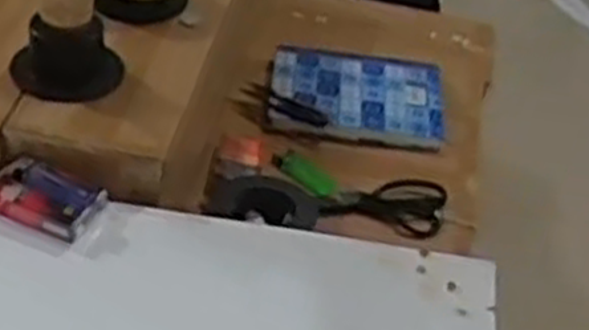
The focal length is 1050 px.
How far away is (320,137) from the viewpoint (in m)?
1.197

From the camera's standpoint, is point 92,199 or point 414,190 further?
point 414,190

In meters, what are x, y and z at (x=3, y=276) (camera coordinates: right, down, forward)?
(-0.248, 0.095, 0.890)

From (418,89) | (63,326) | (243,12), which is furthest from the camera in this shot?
(243,12)

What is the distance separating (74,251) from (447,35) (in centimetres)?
63.3

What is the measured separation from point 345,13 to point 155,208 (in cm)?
55.1

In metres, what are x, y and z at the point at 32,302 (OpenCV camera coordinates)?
(-0.221, 0.117, 0.883)

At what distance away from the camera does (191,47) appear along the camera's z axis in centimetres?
110.7

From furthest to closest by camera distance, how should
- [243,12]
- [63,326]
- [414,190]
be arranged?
[243,12]
[414,190]
[63,326]

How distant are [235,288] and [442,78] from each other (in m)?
0.495

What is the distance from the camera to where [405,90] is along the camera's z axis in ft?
4.123

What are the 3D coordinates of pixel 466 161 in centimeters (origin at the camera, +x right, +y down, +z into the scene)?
(20.0, -0.4, 122.9)

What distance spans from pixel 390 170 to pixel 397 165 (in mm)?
11

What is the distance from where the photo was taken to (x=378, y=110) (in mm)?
1240

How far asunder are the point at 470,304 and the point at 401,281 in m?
0.062

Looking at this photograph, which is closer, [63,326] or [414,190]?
[63,326]

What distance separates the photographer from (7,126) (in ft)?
3.179

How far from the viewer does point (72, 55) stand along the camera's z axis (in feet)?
3.531

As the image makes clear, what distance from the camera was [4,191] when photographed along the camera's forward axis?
0.921 meters

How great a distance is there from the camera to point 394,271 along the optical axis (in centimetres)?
91.5

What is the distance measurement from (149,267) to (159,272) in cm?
1.0

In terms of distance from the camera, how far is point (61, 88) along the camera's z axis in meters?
1.109

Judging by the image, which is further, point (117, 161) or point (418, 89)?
point (418, 89)
